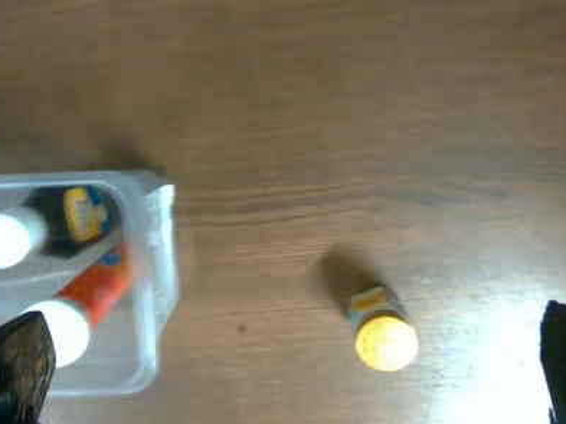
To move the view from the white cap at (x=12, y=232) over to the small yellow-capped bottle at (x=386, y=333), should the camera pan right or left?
right
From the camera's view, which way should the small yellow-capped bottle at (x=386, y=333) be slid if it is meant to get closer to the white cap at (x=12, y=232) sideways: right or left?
left
